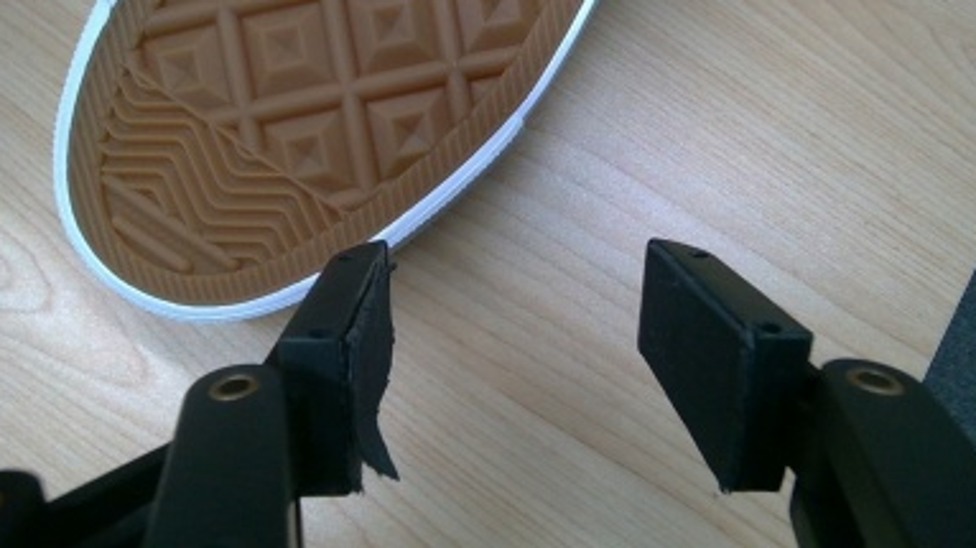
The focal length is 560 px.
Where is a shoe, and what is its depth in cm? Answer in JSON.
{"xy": [312, 72], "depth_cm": 12.4}
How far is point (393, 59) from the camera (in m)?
0.124
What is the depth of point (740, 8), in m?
0.189
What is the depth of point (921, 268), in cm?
16.8
